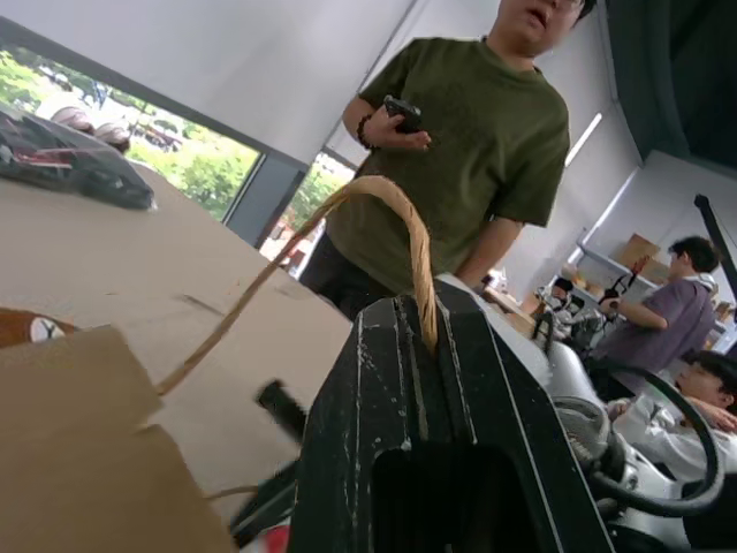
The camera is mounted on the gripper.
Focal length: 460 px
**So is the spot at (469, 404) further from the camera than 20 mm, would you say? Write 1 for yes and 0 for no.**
1

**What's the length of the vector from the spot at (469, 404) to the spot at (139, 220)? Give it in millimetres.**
approximately 641 mm

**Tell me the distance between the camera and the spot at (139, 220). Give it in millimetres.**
approximately 607 mm

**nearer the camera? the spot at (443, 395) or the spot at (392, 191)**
the spot at (443, 395)

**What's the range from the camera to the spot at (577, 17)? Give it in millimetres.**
approximately 969 mm

